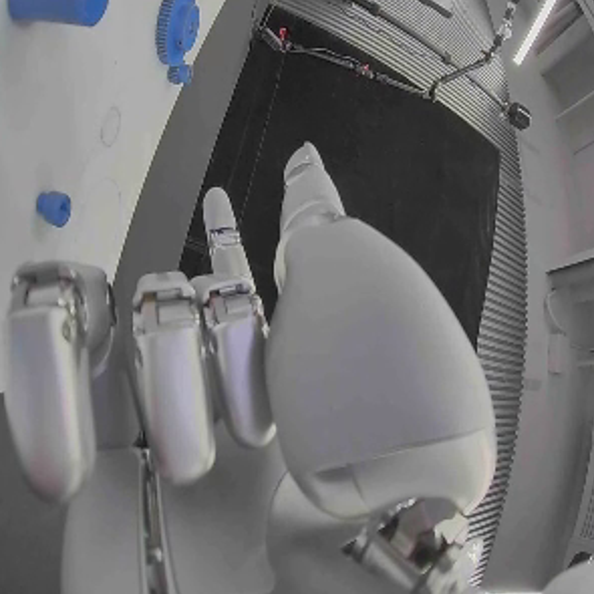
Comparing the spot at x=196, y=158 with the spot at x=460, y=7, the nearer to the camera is the spot at x=196, y=158.
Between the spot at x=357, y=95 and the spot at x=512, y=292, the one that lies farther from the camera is the spot at x=512, y=292.
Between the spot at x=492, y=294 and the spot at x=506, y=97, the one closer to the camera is the spot at x=492, y=294.
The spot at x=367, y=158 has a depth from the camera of 96 centimetres.
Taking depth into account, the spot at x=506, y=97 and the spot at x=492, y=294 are 139 centimetres apart.
